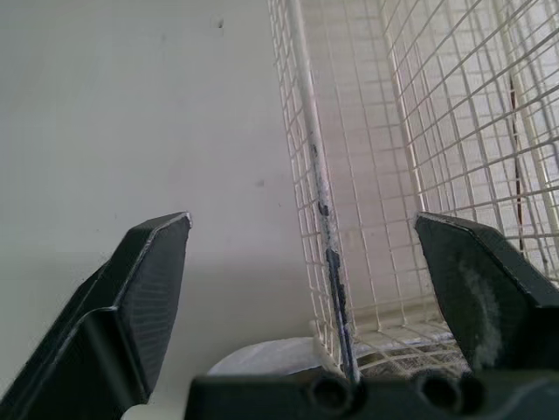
### depth of the spot at pixel 259,360
Measure in millimeters. Return JSON.
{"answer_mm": 185}

### depth of the spot at pixel 424,43
Measure in millimeters. Return JSON.
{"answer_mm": 214}

### depth of the spot at pixel 433,174
Measure in millimeters. Return JSON.
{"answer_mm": 203}

### depth of the spot at pixel 275,185
Measure in millimeters. Return JSON.
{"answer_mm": 202}

### depth of the spot at pixel 215,351
Measure in millimeters. Return JSON.
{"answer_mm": 184}

### depth of the spot at pixel 406,90
Measure in millimeters. Return JSON.
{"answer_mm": 210}

### The spot at pixel 436,290: less than 60 mm from camera? Return JSON.
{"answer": false}

### What's the straight distance from the spot at pixel 406,90 over to the spot at pixel 215,351? Measure in millimeters. Return JSON.
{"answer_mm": 189}

